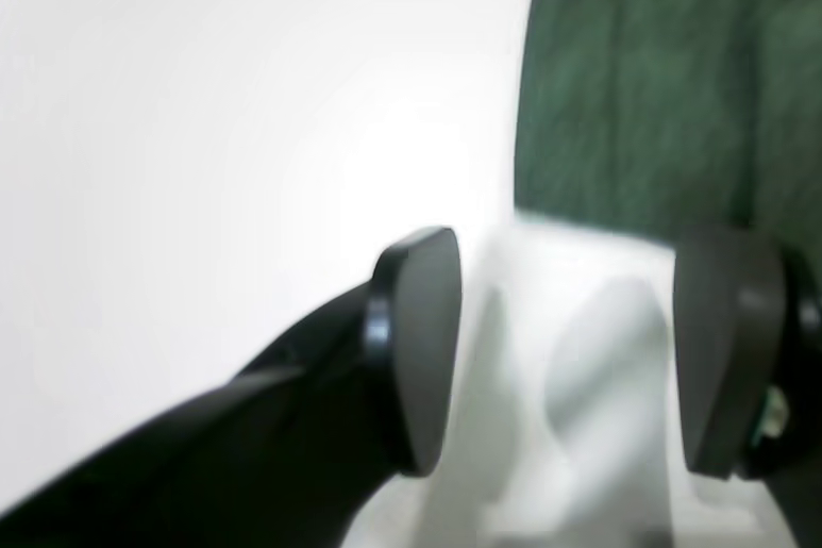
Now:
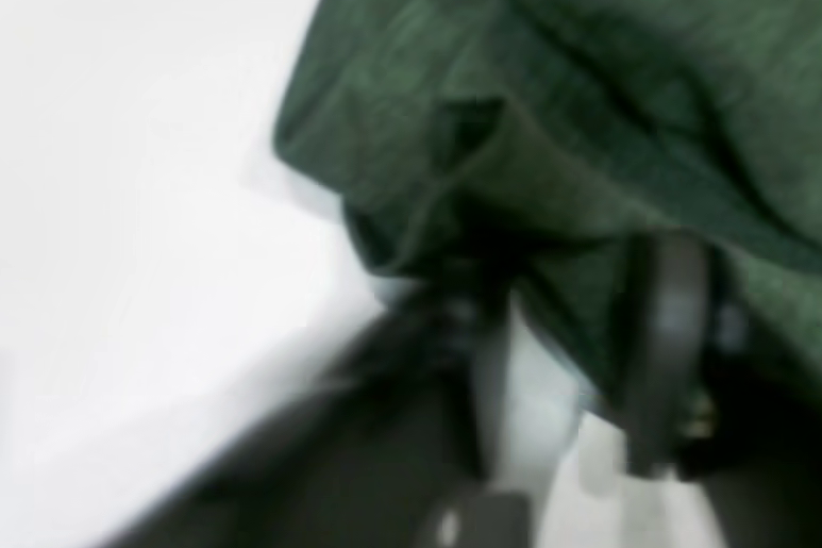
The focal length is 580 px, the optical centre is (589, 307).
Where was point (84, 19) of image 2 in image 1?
out of view
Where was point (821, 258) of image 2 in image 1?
out of view
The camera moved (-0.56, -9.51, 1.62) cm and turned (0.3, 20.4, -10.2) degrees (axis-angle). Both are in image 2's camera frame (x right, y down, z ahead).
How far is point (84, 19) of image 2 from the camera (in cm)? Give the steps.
Match in image 1: out of view, so can't triangulate
Depth by eye ≈ 9.4 cm
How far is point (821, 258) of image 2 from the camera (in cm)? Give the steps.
Match in image 1: out of view, so can't triangulate
Depth by eye ≈ 14.1 cm
